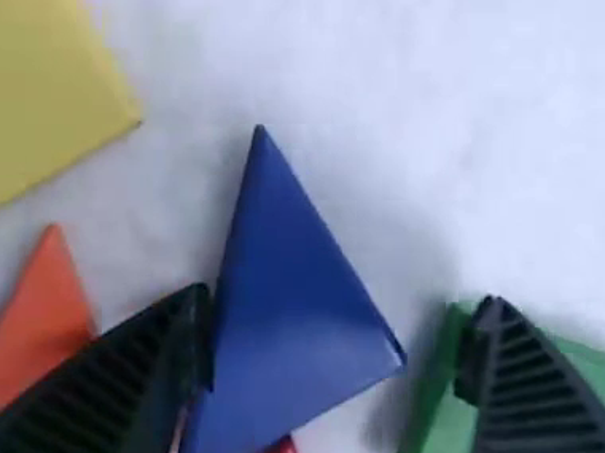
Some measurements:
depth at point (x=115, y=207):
4 inches
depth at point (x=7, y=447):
3 inches
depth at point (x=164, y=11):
4 inches
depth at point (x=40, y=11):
4 inches
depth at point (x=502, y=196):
4 inches
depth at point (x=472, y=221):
4 inches
